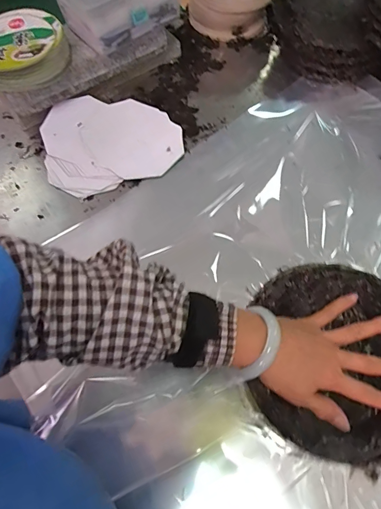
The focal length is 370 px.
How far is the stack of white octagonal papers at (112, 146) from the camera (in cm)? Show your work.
Edges: (44, 146), (184, 146)
Physical size ~ 23.6 cm
Apparent size = 184 - 44 = 140 px
Distance from the camera = focal length * physical size / apparent size = 370 * 23.6 / 140 = 62.4 cm
